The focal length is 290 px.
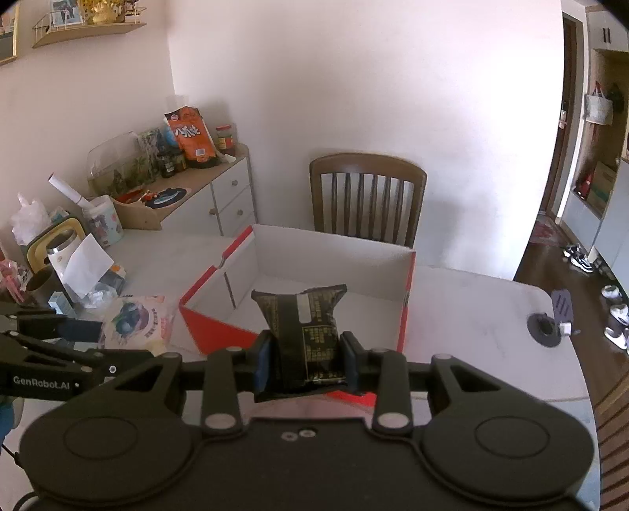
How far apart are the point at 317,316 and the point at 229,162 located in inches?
42.67

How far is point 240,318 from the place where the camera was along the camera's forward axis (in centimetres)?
46.9

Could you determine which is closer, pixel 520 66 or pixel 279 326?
pixel 279 326

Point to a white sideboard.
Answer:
(212, 201)

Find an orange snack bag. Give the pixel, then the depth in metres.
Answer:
(193,136), 0.956 metres

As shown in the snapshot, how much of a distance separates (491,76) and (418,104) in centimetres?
31.4

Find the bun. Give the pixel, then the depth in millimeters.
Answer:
(134, 322), 186 millimeters

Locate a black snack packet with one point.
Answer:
[305, 326]

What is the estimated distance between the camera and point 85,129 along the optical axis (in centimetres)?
66.1

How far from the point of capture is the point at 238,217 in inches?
46.69

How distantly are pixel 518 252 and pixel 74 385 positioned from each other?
148.7 centimetres

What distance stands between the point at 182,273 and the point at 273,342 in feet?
1.662

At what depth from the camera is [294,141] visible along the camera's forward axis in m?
1.103

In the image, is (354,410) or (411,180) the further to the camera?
(411,180)

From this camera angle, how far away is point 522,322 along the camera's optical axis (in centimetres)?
41.6

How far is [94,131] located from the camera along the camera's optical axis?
2.296 ft

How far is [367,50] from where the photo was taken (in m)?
0.802

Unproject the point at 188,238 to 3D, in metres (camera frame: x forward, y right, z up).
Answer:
(0.679, -0.295, 0.075)

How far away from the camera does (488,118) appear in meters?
0.821

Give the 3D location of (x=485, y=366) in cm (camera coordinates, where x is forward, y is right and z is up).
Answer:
(36.3, 26.6, -14.6)

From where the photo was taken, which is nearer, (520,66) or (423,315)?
(423,315)
